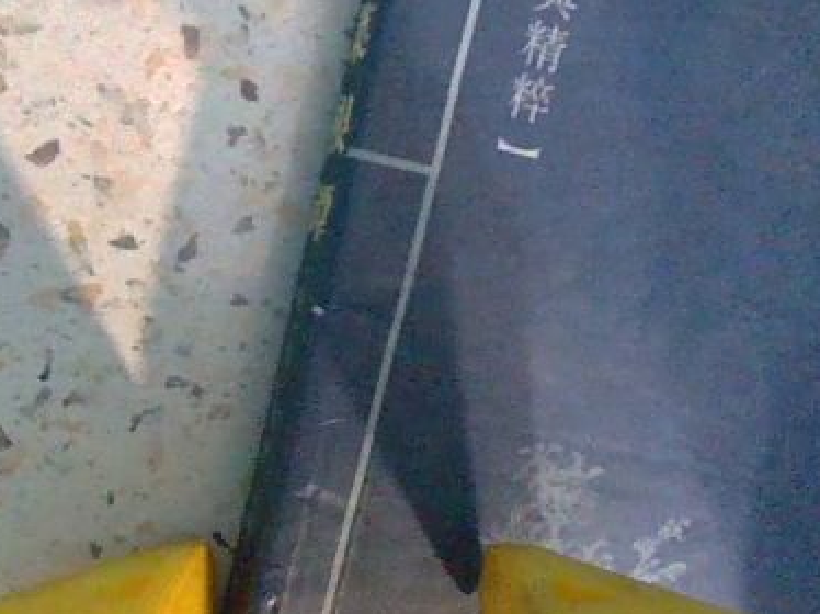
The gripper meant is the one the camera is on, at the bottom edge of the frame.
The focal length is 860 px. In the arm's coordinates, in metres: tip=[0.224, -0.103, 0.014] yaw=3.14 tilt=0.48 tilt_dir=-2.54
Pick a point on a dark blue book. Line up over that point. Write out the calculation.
Dark blue book: at (674, 226)
Spot straight below the gripper: (347, 588)
Offset right in the picture ~ 0.034 m
Offset up in the picture ~ 0.039 m
Picture right, in the arm's axes = (cos(yaw), sin(yaw)) = (cos(3.14), sin(3.14)) = (-1.000, 0.002)
Picture up, in the arm's axes = (-sin(yaw), cos(yaw)) = (-0.002, -1.000)
Move = offset right * picture right + offset up * picture up = 0.034 * (-1.000, 0.002) + 0.039 * (-0.002, -1.000) = (-0.034, -0.039) m
Target = tip + move = (0.224, -0.103) + (-0.034, -0.039) = (0.190, -0.142) m
Distance to move = sqrt((-0.034)**2 + (-0.039)**2) = 0.052 m
Lined up before the move (within 0.02 m)? 0.052 >= 0.02, so no
